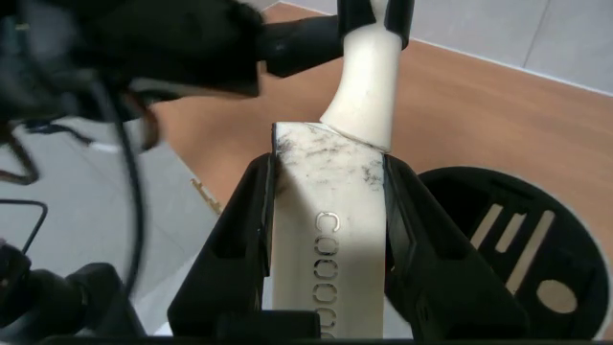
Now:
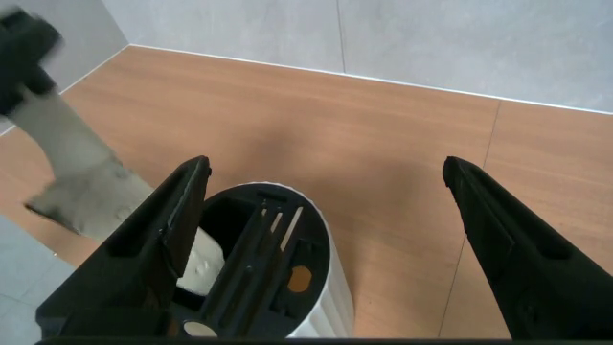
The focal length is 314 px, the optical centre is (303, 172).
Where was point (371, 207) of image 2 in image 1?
hidden
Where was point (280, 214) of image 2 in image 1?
[518, 211]
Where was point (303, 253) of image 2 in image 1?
[557, 266]
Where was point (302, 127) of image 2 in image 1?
[463, 118]
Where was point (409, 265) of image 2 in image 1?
hidden
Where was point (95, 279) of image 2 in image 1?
on the gripper
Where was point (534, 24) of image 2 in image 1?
out of view
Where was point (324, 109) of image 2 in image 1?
[492, 103]
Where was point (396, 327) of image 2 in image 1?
out of view
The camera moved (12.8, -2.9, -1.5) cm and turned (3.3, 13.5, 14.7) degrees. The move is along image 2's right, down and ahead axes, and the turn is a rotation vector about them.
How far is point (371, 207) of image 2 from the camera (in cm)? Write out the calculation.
Same point in image 1: hidden, so can't triangulate
Estimated depth ≈ 49.8 cm
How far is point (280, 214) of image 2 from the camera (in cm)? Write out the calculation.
Same point in image 1: (518, 211)
Lens distortion: small
Without the rotation = (518, 211) rotated by (-3.3, -13.5, -14.7) degrees = (429, 183)
Parallax in x = 429 - 280 = 149 px
Pixels from centre = 429 - 303 = 126 px
Depth = (focal length · move right - pixels from centre · move ahead) / parallax = (314 · 12.8 - 126 · (-1.5)) / 149 = (4019.2 - (-189)) / 149 = 4208.2 / 149 = 28.2 cm
